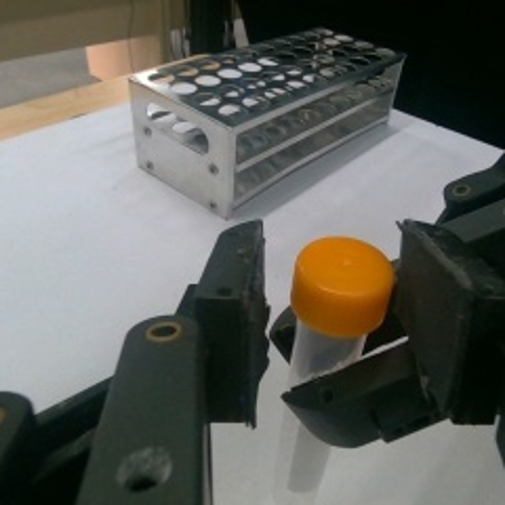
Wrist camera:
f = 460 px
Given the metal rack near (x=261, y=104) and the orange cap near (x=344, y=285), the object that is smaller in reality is the orange cap.
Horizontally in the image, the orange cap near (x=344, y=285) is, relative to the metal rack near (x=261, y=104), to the right.
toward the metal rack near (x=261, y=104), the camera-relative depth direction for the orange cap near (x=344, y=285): farther
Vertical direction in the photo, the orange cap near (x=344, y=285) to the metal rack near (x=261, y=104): up.
